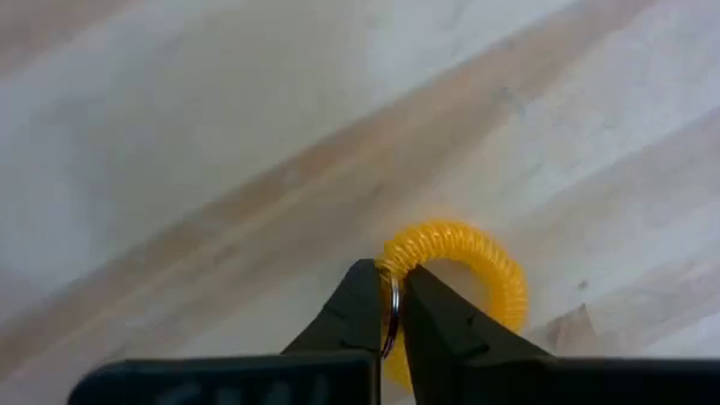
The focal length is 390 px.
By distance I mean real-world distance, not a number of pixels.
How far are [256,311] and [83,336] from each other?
42mm

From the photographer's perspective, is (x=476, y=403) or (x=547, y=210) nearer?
(x=476, y=403)

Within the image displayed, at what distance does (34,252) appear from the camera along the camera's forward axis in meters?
0.084

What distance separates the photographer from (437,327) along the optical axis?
70 millimetres

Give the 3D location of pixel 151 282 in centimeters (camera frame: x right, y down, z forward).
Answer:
(-4.9, 1.9, 8.9)

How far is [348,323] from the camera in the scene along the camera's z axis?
2.70 inches

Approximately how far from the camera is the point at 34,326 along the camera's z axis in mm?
89

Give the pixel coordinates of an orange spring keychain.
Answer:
(469, 284)

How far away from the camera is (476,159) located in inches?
3.43

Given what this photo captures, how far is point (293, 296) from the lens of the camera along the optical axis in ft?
0.306

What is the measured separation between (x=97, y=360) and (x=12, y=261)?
0.030 meters

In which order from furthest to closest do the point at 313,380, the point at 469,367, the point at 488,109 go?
the point at 488,109, the point at 469,367, the point at 313,380

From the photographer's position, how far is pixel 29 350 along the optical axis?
9.0 centimetres

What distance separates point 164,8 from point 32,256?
6.1 centimetres

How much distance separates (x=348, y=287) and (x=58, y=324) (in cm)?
7.0

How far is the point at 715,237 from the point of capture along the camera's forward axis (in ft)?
0.319

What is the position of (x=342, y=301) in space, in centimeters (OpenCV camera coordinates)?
(-0.4, 2.0, 7.8)

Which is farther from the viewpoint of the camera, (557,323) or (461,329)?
(557,323)
